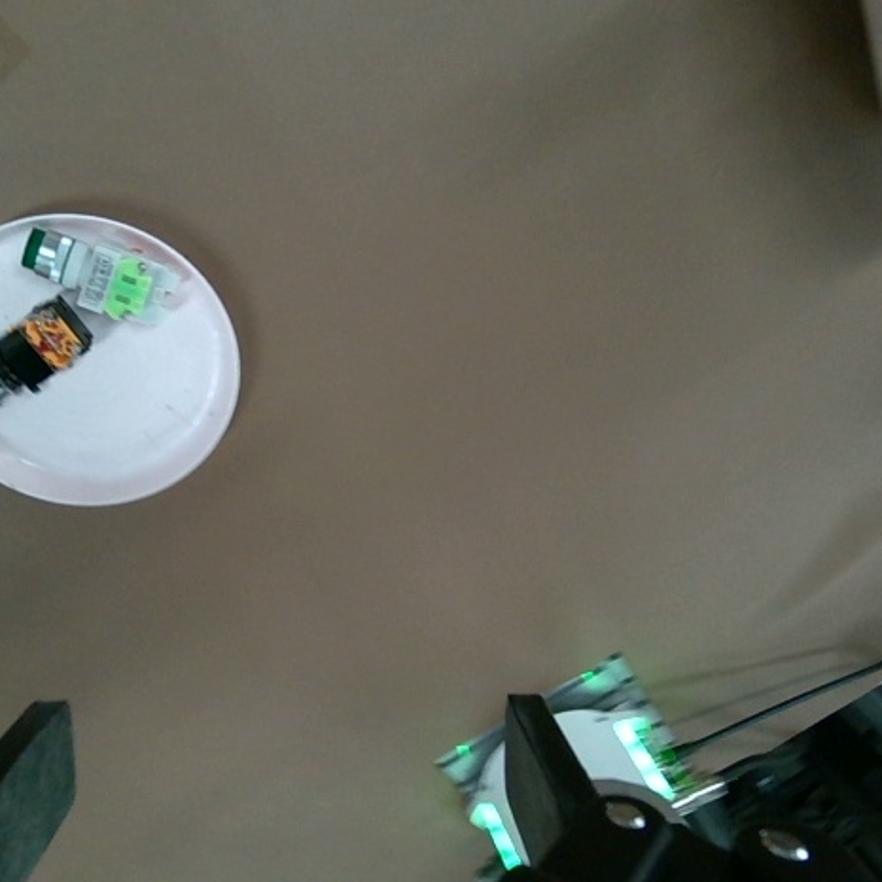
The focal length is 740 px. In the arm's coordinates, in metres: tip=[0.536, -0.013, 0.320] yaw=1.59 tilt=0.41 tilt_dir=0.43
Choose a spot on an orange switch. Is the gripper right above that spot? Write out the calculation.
Orange switch: at (31, 347)
Going straight down, the gripper lands at: (230, 304)
Offset right in the image: about -0.114 m
Offset up in the image: about -0.009 m
Image right, in the arm's axes = (cos(yaw), sin(yaw)) = (cos(1.59), sin(1.59)) = (-0.019, 1.000)
Image up, in the arm's axes = (-sin(yaw), cos(yaw)) = (-1.000, -0.019)
Move = offset right * image right + offset up * image up = -0.114 * (-0.019, 1.000) + (-0.009) * (-1.000, -0.019) = (0.011, -0.114) m
New position = tip + move = (0.536, -0.013) + (0.011, -0.114) = (0.547, -0.127) m
Distance to move = sqrt(0.011^2 + (-0.114)^2) = 0.115 m
Lined up (within 0.02 m)? 0.115 >= 0.02, so no
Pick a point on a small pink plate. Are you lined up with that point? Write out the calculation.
Small pink plate: at (133, 434)
Going straight down, the gripper lands at: (230, 304)
Offset right in the image: about -0.070 m
Offset up in the image: about -0.083 m
Image right, in the arm's axes = (cos(yaw), sin(yaw)) = (cos(1.59), sin(1.59)) = (-0.019, 1.000)
Image up, in the arm's axes = (-sin(yaw), cos(yaw)) = (-1.000, -0.019)
Move = offset right * image right + offset up * image up = -0.070 * (-0.019, 1.000) + (-0.083) * (-1.000, -0.019) = (0.084, -0.068) m
New position = tip + move = (0.536, -0.013) + (0.084, -0.068) = (0.620, -0.081) m
Distance to move = sqrt(0.084^2 + (-0.068)^2) = 0.108 m
Lined up (within 0.02 m)? 0.108 >= 0.02, so no
